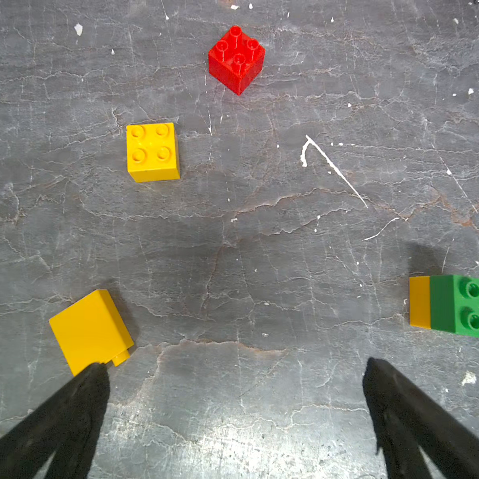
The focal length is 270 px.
**Question:** How far is the red brick from where the fingertips are (centimetres)? Digits only.
**Answer:** 19

